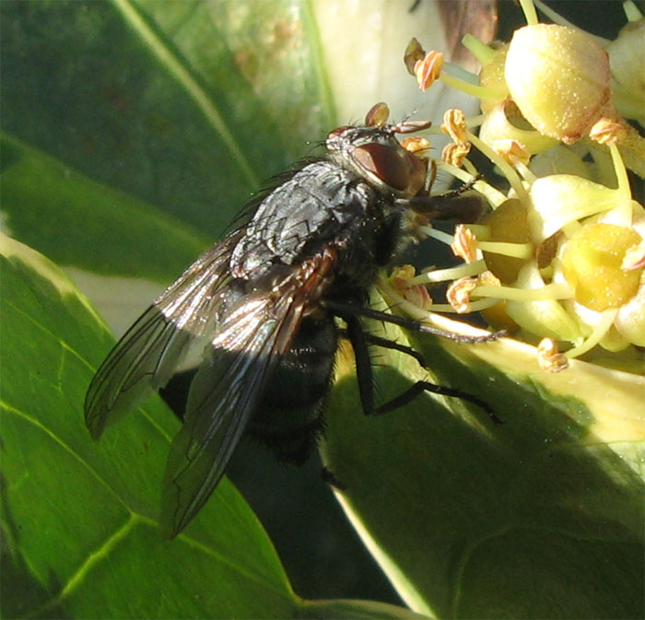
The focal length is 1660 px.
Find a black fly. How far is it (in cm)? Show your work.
Location: (273, 314)
Edges: (162, 524), (424, 122)
Apparent size = sqrt((424 - 162)^2 + (524 - 122)^2) = 480 px
Real size: about 1.5 cm
Distance from the camera = focal length * real size / apparent size = 1660 * 1.5 / 480 = 5.2 cm
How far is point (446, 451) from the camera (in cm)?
4.6
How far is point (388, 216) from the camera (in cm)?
5.1
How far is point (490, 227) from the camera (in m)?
0.046
